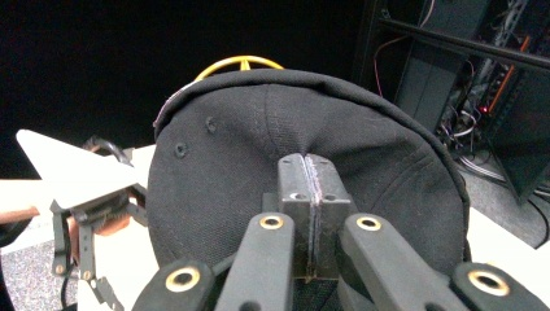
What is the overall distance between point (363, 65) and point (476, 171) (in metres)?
0.910

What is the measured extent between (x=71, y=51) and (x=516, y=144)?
6.578 ft

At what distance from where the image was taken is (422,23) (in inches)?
48.53

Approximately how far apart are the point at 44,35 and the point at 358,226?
1.178 meters

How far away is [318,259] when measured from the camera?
3.31 inches

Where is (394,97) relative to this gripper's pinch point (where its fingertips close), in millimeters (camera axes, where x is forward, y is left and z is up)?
(1368, -625, 309)

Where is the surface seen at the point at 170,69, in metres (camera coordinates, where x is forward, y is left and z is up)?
(1.117, 0.413, 0.342)

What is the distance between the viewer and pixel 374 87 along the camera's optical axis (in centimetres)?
153.6

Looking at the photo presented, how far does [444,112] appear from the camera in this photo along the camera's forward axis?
1.336 metres

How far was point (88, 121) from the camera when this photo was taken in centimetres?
107.6

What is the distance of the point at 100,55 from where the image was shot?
0.983m

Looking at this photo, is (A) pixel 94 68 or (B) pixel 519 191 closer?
(A) pixel 94 68

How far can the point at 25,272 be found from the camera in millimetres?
1067

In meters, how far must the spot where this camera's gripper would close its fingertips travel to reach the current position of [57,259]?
0.259

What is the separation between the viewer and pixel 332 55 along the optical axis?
144.4 cm

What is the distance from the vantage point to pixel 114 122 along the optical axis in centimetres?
112.2

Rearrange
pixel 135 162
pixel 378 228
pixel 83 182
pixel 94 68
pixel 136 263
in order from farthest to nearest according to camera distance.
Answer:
pixel 94 68
pixel 135 162
pixel 136 263
pixel 83 182
pixel 378 228

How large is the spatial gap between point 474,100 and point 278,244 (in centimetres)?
188.2

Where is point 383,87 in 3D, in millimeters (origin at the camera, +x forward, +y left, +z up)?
(1506, -582, 363)

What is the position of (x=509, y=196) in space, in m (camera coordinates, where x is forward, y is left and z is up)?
(1.466, -1.230, -0.216)

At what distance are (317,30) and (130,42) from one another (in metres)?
0.807

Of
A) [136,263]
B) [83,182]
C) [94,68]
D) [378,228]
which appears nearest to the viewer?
[378,228]

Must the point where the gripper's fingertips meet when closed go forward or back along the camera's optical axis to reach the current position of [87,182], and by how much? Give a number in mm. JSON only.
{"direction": "forward", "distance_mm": 125}

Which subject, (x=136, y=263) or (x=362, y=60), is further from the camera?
(x=362, y=60)

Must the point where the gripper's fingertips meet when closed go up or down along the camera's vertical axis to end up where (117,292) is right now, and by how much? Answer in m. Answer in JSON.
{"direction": "down", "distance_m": 0.171}

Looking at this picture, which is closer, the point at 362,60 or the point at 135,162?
the point at 135,162

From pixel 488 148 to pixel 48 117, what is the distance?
220.5 cm
